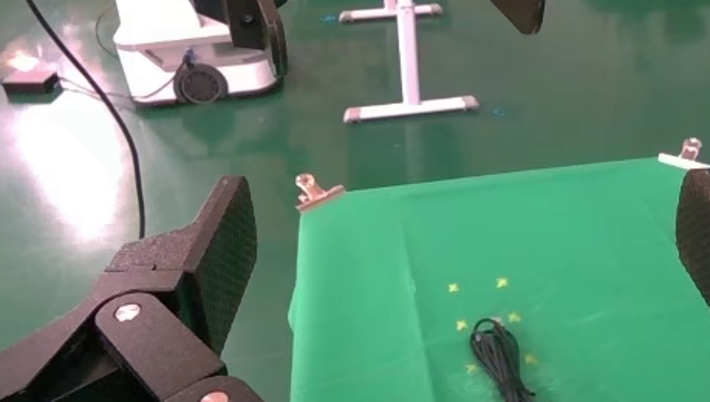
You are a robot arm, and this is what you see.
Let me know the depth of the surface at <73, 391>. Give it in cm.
9.8 cm
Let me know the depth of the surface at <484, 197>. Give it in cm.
97.3 cm
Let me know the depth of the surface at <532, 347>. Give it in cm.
74.7 cm
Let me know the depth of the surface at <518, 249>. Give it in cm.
87.7 cm
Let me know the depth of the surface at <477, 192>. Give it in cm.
98.3 cm
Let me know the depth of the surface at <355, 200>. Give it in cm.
100.1 cm
